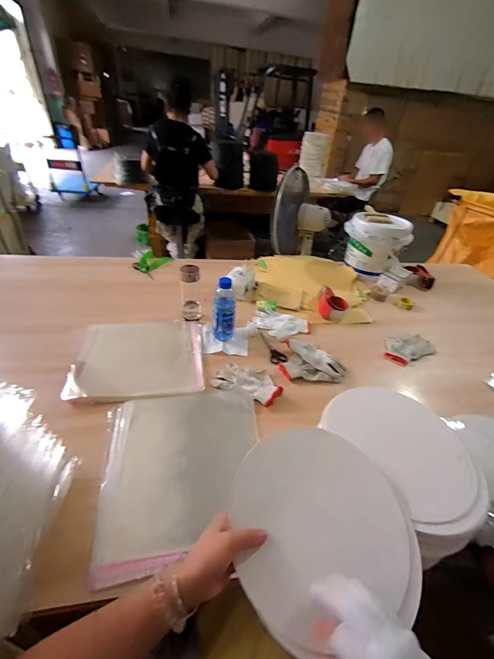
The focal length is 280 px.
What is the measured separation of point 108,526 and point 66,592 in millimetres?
92

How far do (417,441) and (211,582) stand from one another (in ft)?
1.297

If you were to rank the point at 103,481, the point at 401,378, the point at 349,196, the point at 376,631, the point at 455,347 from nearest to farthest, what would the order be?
1. the point at 376,631
2. the point at 103,481
3. the point at 401,378
4. the point at 455,347
5. the point at 349,196

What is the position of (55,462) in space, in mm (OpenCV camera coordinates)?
(-353, 245, 526)

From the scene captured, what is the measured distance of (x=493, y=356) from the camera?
979 mm

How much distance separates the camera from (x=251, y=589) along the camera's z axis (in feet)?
1.109

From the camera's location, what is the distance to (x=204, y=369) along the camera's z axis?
2.593 feet

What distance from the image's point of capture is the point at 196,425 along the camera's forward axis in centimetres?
65.9

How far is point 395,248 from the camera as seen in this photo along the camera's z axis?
120.6 cm

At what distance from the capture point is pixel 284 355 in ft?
2.859

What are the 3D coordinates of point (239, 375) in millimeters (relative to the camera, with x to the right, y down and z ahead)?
(-19, 127, 780)

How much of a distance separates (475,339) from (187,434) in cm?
107.4

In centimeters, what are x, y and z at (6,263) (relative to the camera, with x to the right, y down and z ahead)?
(-89.4, -24.7, 105.9)

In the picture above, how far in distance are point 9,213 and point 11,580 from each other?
96.43 inches

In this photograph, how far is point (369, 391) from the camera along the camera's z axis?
57.3cm

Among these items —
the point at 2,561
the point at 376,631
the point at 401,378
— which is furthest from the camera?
the point at 401,378

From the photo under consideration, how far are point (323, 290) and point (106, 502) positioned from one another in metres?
0.929

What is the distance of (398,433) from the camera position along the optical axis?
51.8 centimetres

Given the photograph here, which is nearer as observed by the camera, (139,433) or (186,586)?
(186,586)

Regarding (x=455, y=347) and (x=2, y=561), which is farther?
(x=455, y=347)

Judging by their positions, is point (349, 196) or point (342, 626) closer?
point (342, 626)

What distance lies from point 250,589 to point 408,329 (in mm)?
991

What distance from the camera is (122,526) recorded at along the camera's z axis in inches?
19.84
